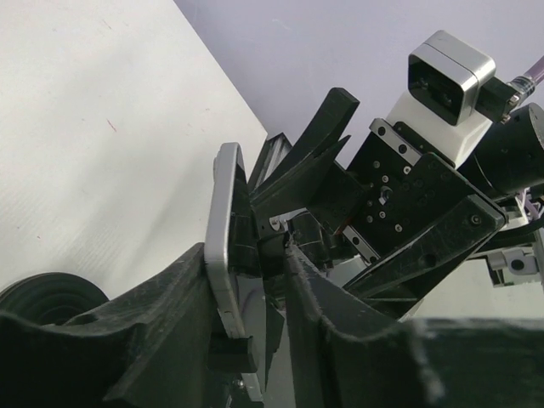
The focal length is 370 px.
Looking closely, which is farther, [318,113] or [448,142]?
[318,113]

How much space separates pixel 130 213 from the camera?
402 millimetres

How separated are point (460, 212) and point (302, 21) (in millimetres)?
527

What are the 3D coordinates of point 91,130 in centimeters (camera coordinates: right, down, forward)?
(-19.7, -8.0, 39.3)

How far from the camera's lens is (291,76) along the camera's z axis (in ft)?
2.28

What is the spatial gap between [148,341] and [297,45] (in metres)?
0.67

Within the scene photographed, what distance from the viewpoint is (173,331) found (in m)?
0.09

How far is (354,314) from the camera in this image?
77mm

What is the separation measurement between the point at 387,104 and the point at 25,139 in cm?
58.8

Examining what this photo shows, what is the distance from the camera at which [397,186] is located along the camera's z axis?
24.7 centimetres

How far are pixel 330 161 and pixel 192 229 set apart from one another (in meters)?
0.26

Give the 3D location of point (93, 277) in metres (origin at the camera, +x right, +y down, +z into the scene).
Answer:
(-0.171, 0.070, 0.344)

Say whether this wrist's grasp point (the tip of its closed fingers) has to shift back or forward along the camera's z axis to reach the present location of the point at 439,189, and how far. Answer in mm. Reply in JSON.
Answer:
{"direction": "forward", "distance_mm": 78}

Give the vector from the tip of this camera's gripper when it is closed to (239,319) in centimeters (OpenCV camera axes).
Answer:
(-0.3, 2.7, -0.4)

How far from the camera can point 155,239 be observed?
421 mm

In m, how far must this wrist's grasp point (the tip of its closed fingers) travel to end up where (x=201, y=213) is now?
0.36

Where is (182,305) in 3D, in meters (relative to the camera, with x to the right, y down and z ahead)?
(-0.023, 0.026, 0.094)

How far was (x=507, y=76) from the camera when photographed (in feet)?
2.11

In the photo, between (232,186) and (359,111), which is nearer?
(232,186)

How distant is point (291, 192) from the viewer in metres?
0.27

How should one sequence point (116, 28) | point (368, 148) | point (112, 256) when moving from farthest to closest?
point (116, 28) → point (112, 256) → point (368, 148)

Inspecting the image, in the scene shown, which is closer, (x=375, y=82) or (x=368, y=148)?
(x=368, y=148)

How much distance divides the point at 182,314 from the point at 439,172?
0.615ft

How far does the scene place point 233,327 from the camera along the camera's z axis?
14.7cm

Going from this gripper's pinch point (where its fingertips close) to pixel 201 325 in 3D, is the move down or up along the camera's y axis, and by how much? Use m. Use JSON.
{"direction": "down", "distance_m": 0.022}

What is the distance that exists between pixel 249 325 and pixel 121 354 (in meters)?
0.10

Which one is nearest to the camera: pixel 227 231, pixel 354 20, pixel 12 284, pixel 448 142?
pixel 227 231
